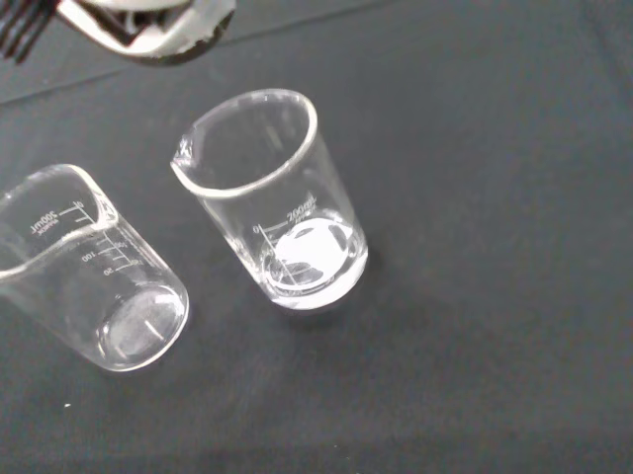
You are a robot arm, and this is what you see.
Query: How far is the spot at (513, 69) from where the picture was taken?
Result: The distance between the camera and the spot at (513, 69) comes out to 38.0 cm.
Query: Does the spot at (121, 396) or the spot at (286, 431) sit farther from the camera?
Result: From the camera's viewpoint, the farther of the spot at (121, 396) and the spot at (286, 431) is the spot at (121, 396).
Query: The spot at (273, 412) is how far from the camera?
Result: From where the picture was taken, the spot at (273, 412) is about 28.6 cm away.
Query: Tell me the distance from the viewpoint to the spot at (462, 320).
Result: The distance between the lens and the spot at (462, 320) is 28.4 cm.
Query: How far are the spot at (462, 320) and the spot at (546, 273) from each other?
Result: The spot at (462, 320) and the spot at (546, 273) sit about 4.6 cm from each other.
